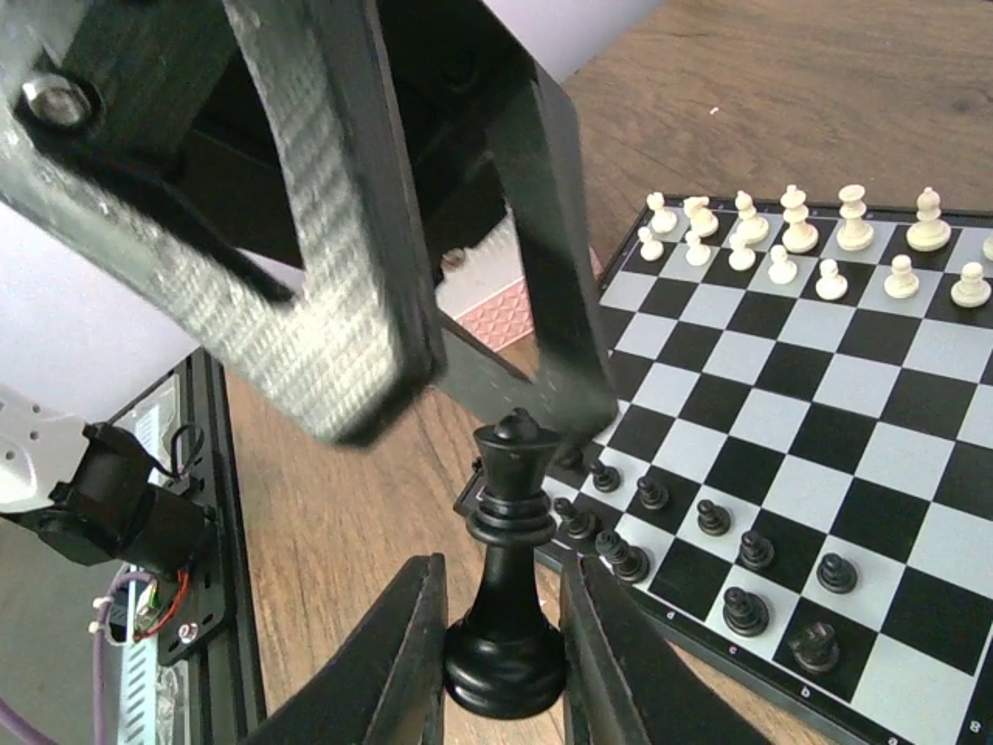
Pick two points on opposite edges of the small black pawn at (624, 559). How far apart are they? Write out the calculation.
Real size: about 3.0 cm
Opposite edges: (596, 541), (645, 573)
Size in the image = sqrt((645 - 596)^2 + (573 - 541)^2) = 59 px
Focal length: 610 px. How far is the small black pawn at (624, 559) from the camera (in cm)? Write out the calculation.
Depth = focal length * real size / size in the image = 610 * 3.0 / 59 = 31.0 cm
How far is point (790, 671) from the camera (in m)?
0.257
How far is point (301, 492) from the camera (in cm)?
50.4
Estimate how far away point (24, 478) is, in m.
0.396
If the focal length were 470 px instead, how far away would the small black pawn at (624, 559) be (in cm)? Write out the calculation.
Depth = focal length * real size / size in the image = 470 * 3.0 / 59 = 23.9 cm
